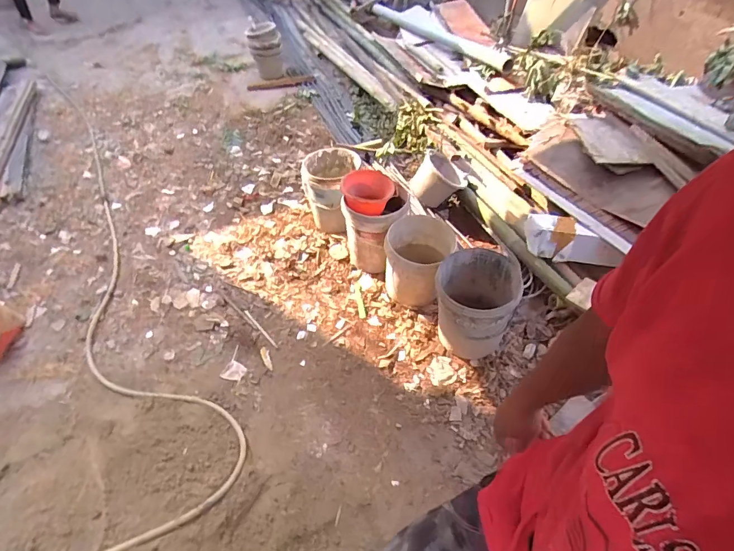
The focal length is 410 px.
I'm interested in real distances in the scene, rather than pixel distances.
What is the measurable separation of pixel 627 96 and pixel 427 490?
6.899 ft

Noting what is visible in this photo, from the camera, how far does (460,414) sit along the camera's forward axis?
1.54 meters

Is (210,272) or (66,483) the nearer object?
(66,483)

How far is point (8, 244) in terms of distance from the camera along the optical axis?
2.14 metres

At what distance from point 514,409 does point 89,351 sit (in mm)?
1802

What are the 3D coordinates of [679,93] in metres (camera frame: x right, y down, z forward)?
(1.690, -0.983, 2.212)

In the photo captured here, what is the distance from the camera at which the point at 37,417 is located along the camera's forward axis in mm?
1560

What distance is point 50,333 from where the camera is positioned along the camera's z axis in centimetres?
181.2

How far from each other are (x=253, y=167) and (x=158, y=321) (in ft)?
3.88

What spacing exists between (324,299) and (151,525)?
1051 millimetres

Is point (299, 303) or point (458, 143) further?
point (458, 143)

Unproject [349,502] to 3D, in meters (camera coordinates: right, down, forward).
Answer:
(-0.057, 0.739, 1.332)

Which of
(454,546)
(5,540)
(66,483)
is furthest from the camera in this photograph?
(66,483)

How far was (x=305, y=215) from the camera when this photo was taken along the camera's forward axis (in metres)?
2.27

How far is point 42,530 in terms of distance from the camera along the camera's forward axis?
1.06m

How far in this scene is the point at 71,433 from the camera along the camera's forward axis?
145.3 cm

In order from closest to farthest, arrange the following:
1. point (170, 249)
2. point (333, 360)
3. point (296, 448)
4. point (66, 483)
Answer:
1. point (66, 483)
2. point (296, 448)
3. point (333, 360)
4. point (170, 249)

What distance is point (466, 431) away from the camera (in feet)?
4.91

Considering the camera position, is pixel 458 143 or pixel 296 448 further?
pixel 458 143

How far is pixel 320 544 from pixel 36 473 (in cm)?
93.3

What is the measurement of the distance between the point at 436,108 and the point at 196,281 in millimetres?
1870

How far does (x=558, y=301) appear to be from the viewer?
180.8 centimetres

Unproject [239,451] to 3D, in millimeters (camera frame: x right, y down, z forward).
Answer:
(-441, 610, 1421)
